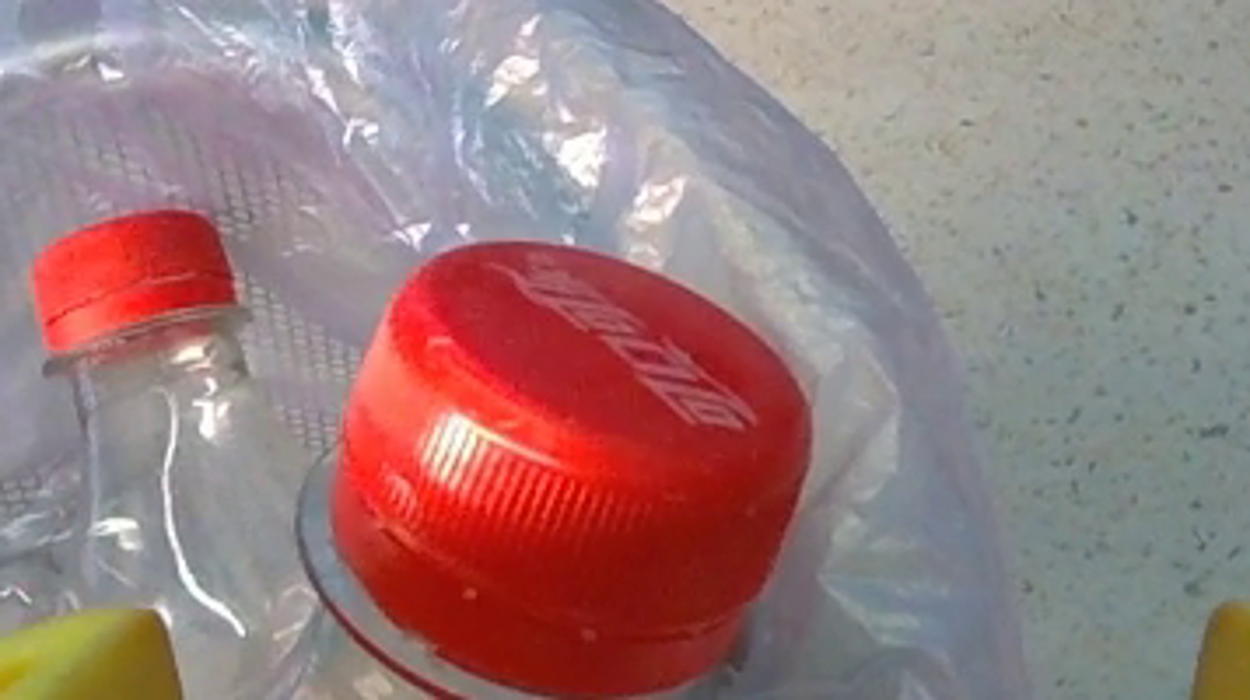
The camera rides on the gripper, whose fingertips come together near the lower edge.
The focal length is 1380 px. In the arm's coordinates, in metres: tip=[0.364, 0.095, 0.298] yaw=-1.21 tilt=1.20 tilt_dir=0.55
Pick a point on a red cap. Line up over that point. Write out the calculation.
Red cap: pixel (561, 449)
Spot straight below the gripper: (683, 676)
Error right in the image ≈ 0.001 m
Error up in the image ≈ 0.008 m
Image right, in the arm's axes = (cos(yaw), sin(yaw)) = (cos(-1.21), sin(-1.21)) = (0.353, -0.936)
Image up, in the arm's axes = (-sin(yaw), cos(yaw)) = (0.936, 0.353)
Move = error right · image right + error up · image up = 0.001 · (0.353, -0.936) + 0.008 · (0.936, 0.353) = (0.008, 0.002) m
Goal = tip + move = (0.364, 0.095) + (0.008, 0.002) = (0.372, 0.097) m
Length of the move = √(0.008² + 0.002²) = 0.008 m
Lined up before the move (within 0.02 m)? 0.008 < 0.02, so yes
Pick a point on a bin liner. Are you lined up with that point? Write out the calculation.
Bin liner: pixel (695, 120)
Spot straight below the gripper: (683, 676)
Error right in the image ≈ 0.003 m
Error up in the image ≈ 0.046 m
Image right, in the arm's axes = (cos(yaw), sin(yaw)) = (cos(-1.21), sin(-1.21)) = (0.353, -0.936)
Image up, in the arm's axes = (-sin(yaw), cos(yaw)) = (0.936, 0.353)
Move = error right · image right + error up · image up = 0.003 · (0.353, -0.936) + 0.046 · (0.936, 0.353) = (0.044, 0.013) m
Goal = tip + move = (0.364, 0.095) + (0.044, 0.013) = (0.408, 0.108) m
Length of the move = √(0.044² + 0.013²) = 0.046 m
Lined up (within 0.02 m)? 0.046 ≥ 0.02, so no
